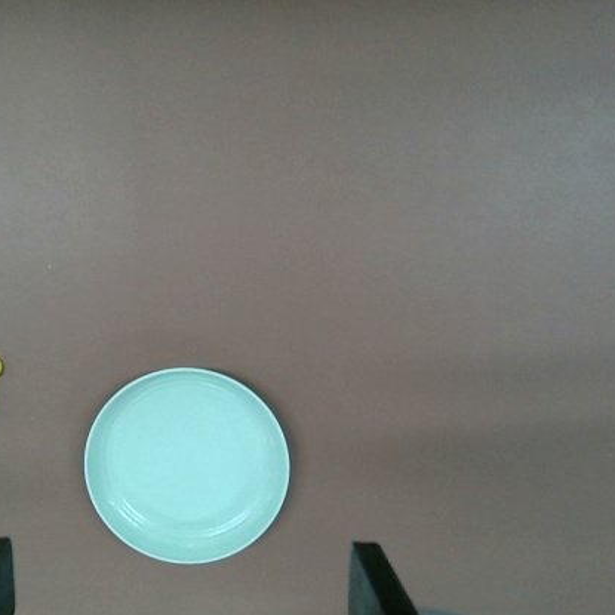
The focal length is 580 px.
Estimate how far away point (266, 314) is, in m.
0.550
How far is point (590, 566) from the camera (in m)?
0.575
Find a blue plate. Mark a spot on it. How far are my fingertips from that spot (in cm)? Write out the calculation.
Where the fingertips would meet: at (186, 554), depth ≈ 16.4 cm
Blue plate: at (185, 448), depth ≈ 57.0 cm
Ahead = object depth − fingertip depth = 57.0 − 16.4 = 40.6 cm
Right of the fingertips ≈ -2.7 cm
Down from the fingertips ≈ 4.2 cm
Distance = √(ahead² + right² + down²) = √(40.6² + (-2.7)² + 4.2²) = 40.9 cm
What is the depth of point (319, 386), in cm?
55.8
